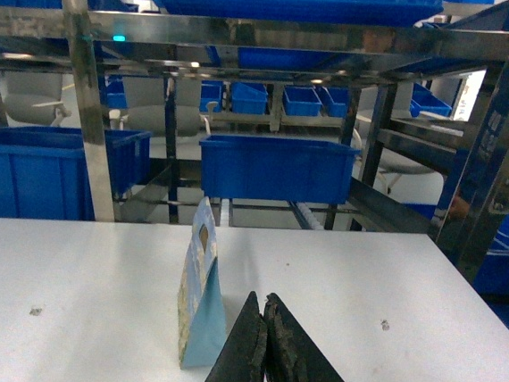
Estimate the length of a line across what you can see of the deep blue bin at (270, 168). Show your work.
Actual size ≈ 43.7 cm
Edges: (202, 165), (350, 172)
Size in pixels = sqrt((350 - 202)^2 + (172 - 165)^2) = 148 px
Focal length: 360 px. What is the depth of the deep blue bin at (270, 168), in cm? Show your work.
Distance = focal length * actual size / size in pixels = 360 * 43.7 / 148 = 106.3 cm
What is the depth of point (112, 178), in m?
0.65
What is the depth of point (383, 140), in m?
1.20
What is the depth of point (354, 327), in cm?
47.2
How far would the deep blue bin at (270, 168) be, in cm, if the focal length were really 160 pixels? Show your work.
Distance = focal length * actual size / size in pixels = 160 * 43.7 / 148 = 47.2 cm
